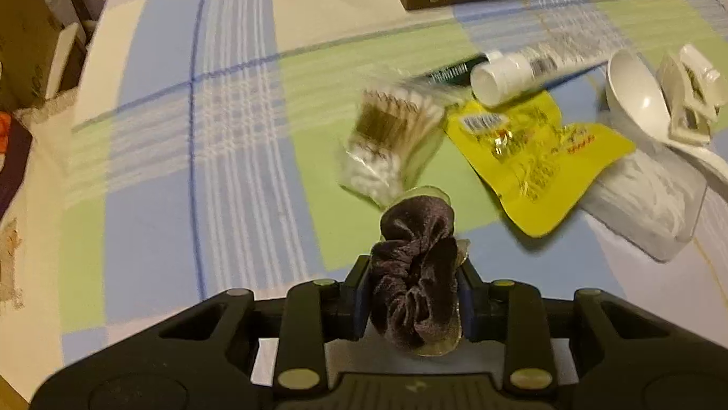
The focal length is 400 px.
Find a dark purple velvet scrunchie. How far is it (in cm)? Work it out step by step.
Pixel: (412, 266)
Endpoints: (411, 348), (415, 196)
Size in the image = √((415 - 411)² + (348 - 196)²) = 152 px
True size ≈ 5.6 cm
Depth = focal length × true size / size in the image = 400 × 5.6 / 152 = 14.7 cm
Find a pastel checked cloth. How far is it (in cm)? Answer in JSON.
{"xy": [229, 62], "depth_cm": 27.1}
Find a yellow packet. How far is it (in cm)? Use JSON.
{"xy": [539, 165], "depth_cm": 19.5}
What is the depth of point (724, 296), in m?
0.180
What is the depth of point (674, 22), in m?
0.319
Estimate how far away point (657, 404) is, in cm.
4.6
